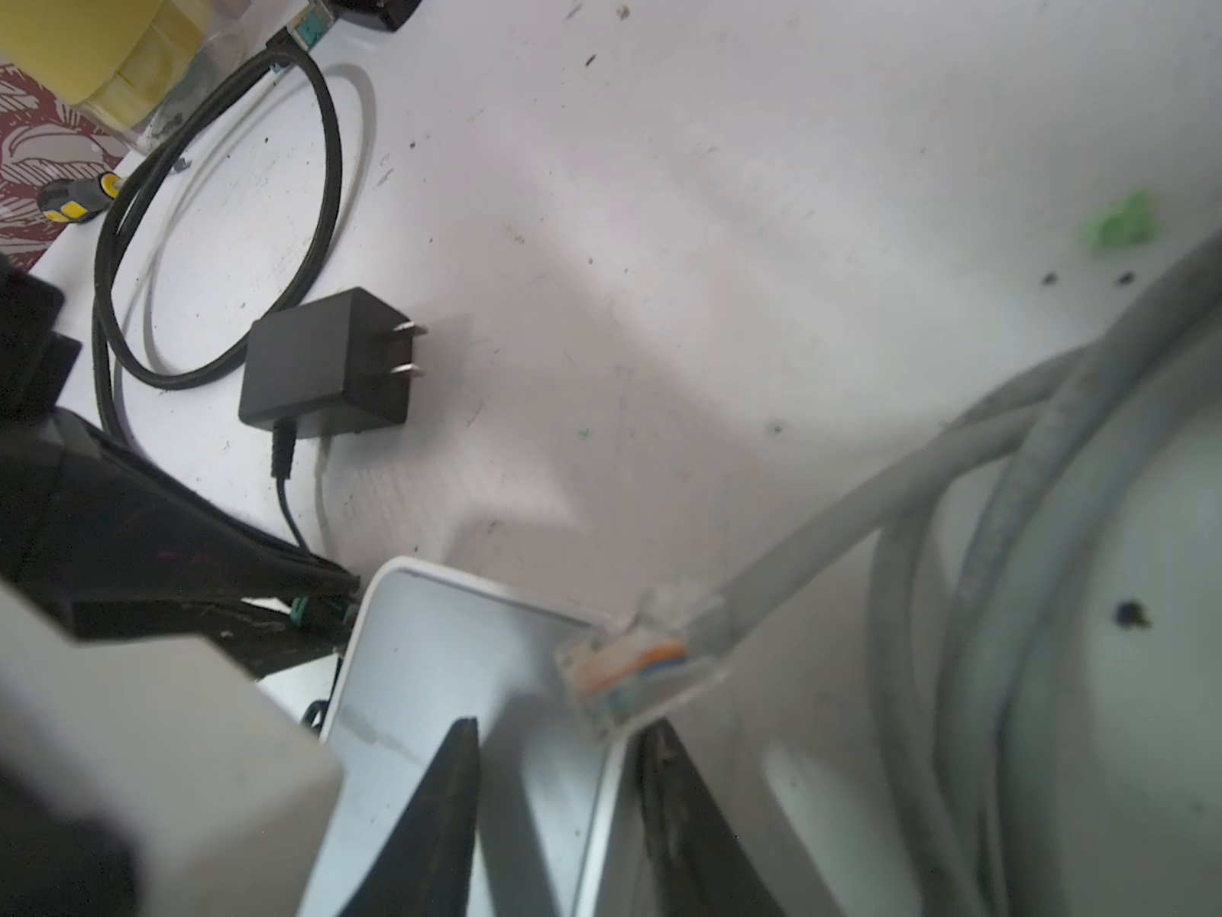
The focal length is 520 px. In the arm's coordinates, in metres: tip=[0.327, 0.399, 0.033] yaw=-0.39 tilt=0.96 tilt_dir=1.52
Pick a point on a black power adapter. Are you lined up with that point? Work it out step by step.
Black power adapter: pixel (323, 368)
Spot straight below the gripper: (553, 744)
Gap right in the image ~ -0.072 m
Gap up in the image ~ 0.090 m
Image right, in the arm's axes = (cos(yaw), sin(yaw)) = (cos(-0.39), sin(-0.39)) = (0.925, -0.380)
Image up, in the arm's axes = (-sin(yaw), cos(yaw)) = (0.380, 0.925)
Move = gap right * image right + gap up * image up = -0.072 * (0.925, -0.380) + 0.090 * (0.380, 0.925) = (-0.032, 0.111) m
New position = tip + move = (0.327, 0.399) + (-0.032, 0.111) = (0.295, 0.510) m
Length of the move = sqrt((-0.032)**2 + 0.111**2) = 0.116 m
Lined up (within 0.02 m)? 0.116 >= 0.02, so no
